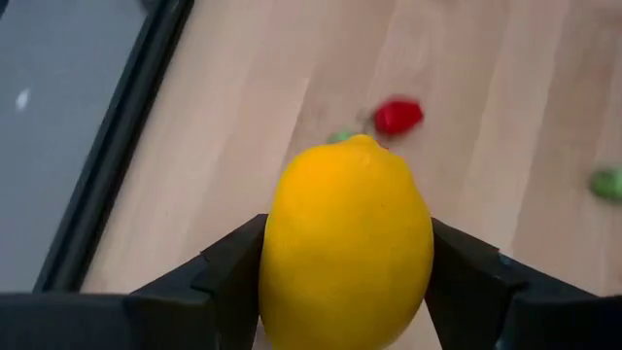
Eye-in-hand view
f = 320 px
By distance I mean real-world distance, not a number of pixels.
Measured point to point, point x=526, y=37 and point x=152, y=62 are 29.9 cm apart.
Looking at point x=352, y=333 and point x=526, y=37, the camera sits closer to point x=352, y=333.
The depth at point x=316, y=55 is 25.3 cm.
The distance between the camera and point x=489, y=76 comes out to 25.2 cm.
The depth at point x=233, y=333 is 6.8 cm.
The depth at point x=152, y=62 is 23.6 cm.
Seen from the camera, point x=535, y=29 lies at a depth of 25.7 cm.
